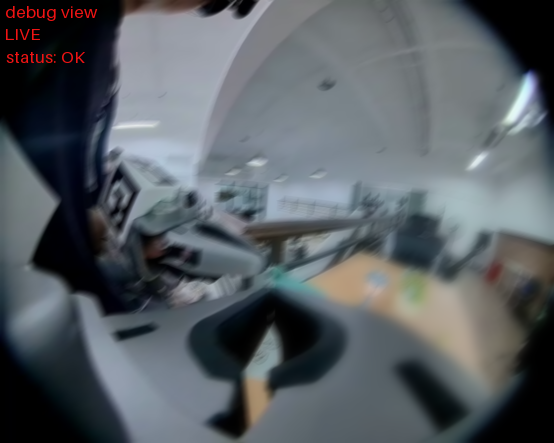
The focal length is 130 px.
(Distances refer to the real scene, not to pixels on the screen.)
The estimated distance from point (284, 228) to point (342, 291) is 37.8 cm.
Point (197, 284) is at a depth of 99.6 cm.
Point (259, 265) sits 12.8 cm from the camera.
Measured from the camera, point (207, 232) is 16.2 cm away.
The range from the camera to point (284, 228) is 54.2 cm.
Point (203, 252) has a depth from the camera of 10.6 cm.
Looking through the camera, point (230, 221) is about 56.7 cm away.
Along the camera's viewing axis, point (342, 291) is 49.6 cm out.
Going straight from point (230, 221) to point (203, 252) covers 48.2 cm.
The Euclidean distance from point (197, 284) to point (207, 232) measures 115.6 cm.
